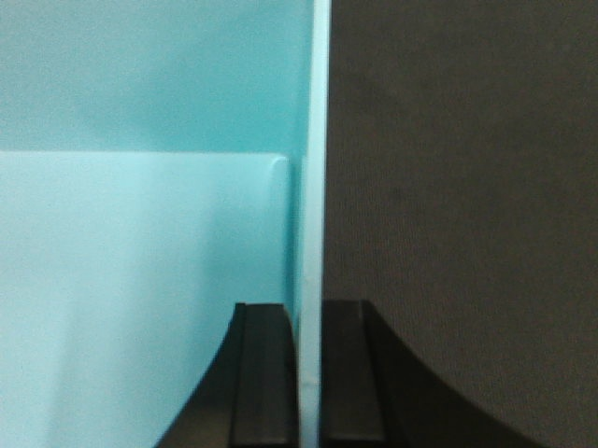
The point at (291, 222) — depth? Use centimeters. ~24.3 centimeters
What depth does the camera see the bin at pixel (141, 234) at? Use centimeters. ~21.2 centimeters
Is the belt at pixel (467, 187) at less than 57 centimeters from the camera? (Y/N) Y
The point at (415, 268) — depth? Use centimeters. ~36.2 centimeters
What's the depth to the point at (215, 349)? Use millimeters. ~198 millimeters
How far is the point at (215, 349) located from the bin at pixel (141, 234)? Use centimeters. ~6.2 centimeters
